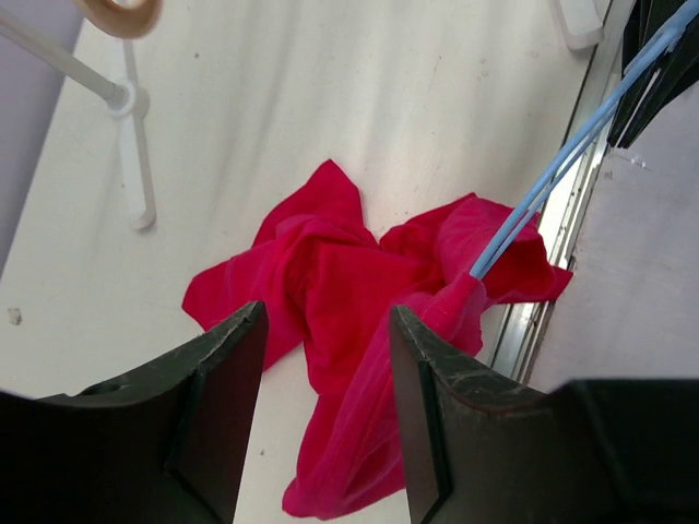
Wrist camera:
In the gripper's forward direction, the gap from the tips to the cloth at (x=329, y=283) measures 0.179 m.
